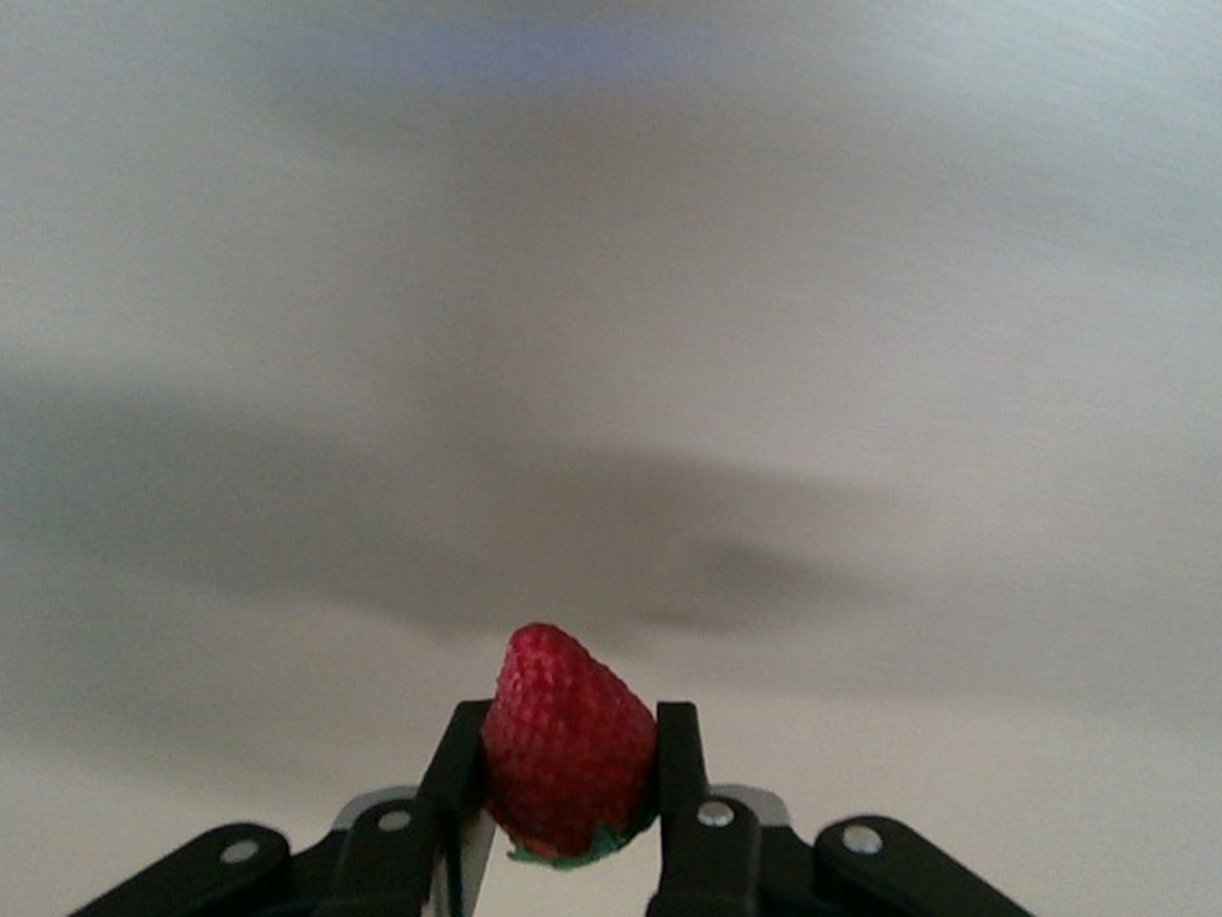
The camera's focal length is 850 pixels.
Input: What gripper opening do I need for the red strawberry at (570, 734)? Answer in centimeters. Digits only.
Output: 2.9
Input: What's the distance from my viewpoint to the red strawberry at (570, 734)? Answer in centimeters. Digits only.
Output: 13.9
